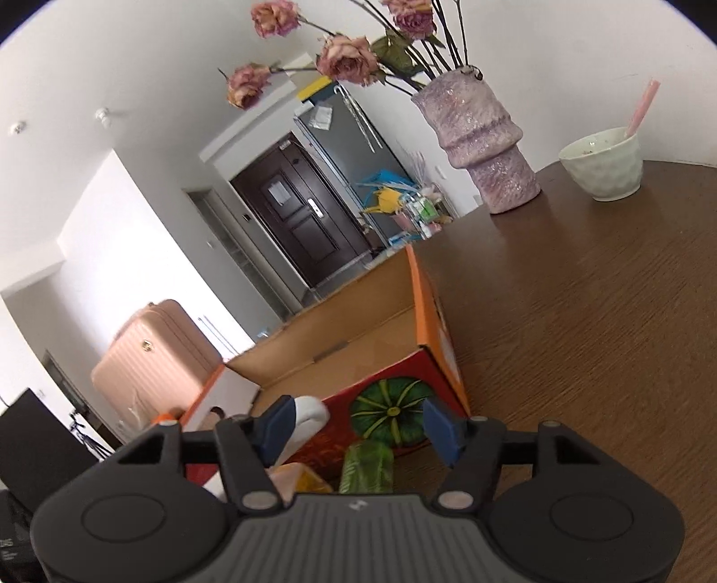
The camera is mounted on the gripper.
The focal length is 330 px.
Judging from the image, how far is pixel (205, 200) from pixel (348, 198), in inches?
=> Best guess: 78.8 in.
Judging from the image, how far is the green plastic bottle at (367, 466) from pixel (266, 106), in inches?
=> Best guess: 189.5 in.
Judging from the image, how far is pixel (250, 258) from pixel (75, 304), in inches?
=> Best guess: 91.1 in.
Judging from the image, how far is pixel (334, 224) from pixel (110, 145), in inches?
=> Best guess: 128.8 in.
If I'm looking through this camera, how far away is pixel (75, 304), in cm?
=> 275.5 cm, roughly.
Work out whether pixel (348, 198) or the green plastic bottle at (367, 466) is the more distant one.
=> Pixel (348, 198) is further away.
